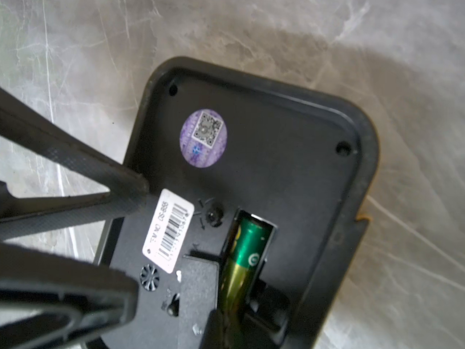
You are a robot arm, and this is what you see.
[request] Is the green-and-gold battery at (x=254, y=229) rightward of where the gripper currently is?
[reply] Yes.
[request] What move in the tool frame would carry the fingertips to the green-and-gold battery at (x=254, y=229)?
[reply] Right by 13 mm / up by 31 mm / forward by 15 mm.
